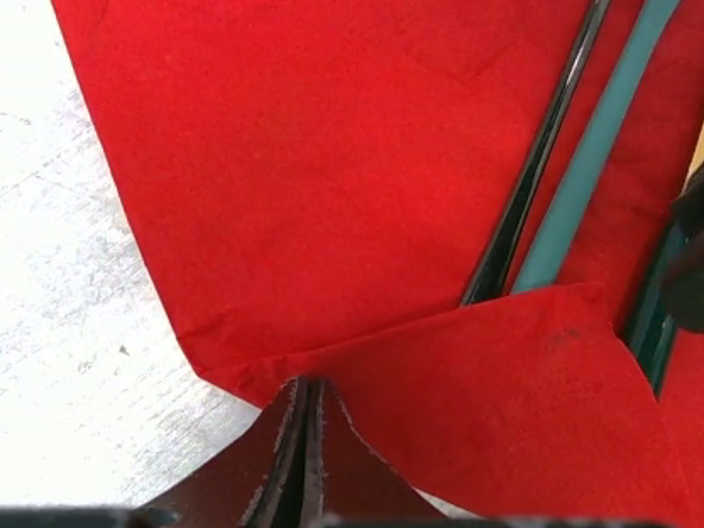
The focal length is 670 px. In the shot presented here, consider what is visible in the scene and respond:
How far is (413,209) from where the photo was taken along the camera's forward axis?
0.158 metres

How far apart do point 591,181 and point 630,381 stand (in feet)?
0.158

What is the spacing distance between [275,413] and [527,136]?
94 millimetres

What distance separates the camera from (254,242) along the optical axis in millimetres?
154

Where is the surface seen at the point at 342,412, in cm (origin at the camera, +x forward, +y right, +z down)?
(11.9, -0.2, 2.7)

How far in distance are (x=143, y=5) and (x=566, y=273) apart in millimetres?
119

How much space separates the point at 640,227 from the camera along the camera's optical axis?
164 millimetres

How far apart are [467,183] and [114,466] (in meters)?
0.104

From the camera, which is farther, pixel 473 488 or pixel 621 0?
pixel 621 0

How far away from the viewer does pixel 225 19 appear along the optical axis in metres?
0.162

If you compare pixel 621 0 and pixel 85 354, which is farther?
pixel 621 0

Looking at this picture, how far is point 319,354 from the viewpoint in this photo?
150 mm

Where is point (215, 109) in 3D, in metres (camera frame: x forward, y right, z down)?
(0.158, -0.032, -0.036)

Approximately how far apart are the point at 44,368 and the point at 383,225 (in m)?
0.084

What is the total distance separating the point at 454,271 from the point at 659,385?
5.4 cm

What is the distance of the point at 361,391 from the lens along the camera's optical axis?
14.9cm

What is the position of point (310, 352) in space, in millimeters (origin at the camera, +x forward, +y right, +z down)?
(150, -9, 20)

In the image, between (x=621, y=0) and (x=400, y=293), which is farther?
(x=621, y=0)

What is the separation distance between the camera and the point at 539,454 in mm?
146

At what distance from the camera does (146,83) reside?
6.18 inches

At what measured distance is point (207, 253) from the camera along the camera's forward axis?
0.500 feet
